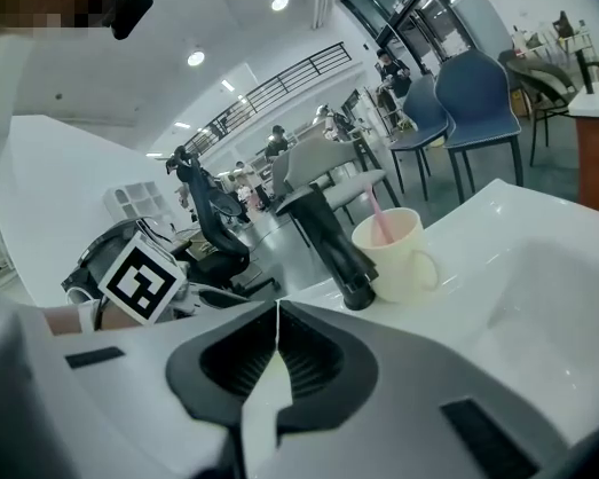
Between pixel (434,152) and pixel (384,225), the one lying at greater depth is pixel (434,152).
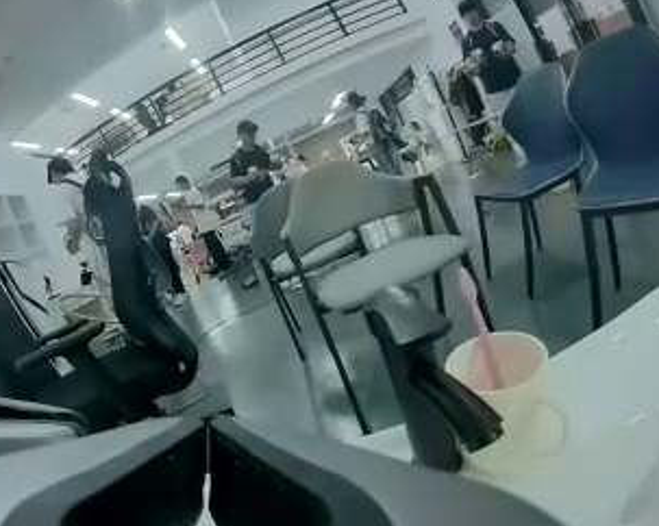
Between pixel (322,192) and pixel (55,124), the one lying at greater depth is pixel (55,124).
